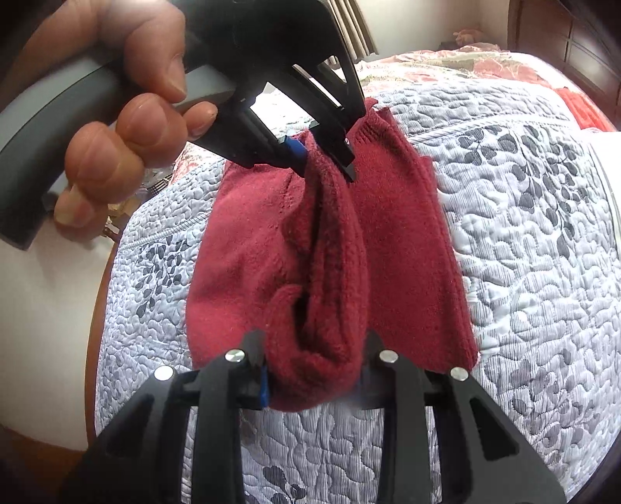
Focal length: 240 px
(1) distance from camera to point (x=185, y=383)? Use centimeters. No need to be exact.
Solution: 7 cm
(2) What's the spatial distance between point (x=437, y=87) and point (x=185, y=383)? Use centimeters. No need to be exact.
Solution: 38 cm
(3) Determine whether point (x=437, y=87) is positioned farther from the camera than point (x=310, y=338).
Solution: yes
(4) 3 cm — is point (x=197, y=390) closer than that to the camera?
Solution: no
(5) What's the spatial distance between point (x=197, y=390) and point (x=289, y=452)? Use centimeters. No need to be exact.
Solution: 16 cm
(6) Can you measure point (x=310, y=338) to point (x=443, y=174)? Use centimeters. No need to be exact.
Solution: 20 cm
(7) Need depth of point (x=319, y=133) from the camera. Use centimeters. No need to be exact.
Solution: 12 cm
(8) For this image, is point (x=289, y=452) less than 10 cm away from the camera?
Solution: no
